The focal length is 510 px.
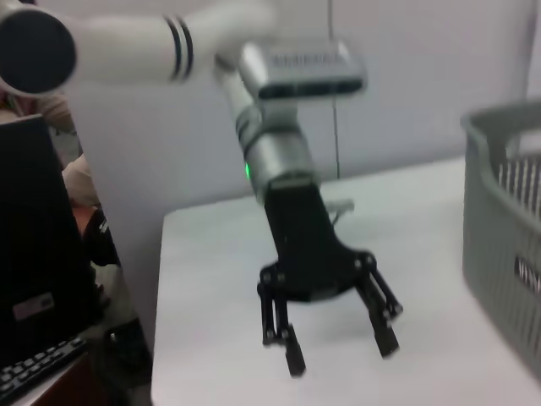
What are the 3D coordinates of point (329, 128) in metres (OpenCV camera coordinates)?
(0.085, -0.122, 0.810)

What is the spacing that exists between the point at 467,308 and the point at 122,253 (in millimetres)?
562

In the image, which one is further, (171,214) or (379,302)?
(171,214)

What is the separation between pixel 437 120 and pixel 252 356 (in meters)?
0.52

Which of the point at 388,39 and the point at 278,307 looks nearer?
the point at 278,307

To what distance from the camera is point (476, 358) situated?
1.575 feet

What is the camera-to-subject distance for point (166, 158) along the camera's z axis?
79.2cm

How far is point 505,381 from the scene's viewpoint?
45.3 cm

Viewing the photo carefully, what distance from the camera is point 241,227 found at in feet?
2.46

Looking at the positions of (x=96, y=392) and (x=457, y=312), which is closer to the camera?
(x=457, y=312)

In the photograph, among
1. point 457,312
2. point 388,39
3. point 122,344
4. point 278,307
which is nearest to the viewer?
point 278,307

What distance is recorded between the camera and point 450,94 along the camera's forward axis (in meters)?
0.82

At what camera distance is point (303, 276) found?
0.40 m

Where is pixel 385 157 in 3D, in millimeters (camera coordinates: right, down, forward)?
(184, -81, 855)

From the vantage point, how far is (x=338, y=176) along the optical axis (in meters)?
0.86

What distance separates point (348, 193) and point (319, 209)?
0.36 meters

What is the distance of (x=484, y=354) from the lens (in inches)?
19.00

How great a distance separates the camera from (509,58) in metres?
0.80

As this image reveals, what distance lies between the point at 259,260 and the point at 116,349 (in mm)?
1020

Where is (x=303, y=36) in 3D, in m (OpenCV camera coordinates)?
(0.039, -0.241, 0.733)

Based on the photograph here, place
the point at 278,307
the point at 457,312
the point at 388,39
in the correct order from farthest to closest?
1. the point at 388,39
2. the point at 457,312
3. the point at 278,307

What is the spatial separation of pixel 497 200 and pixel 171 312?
375 millimetres

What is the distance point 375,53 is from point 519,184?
30.4cm
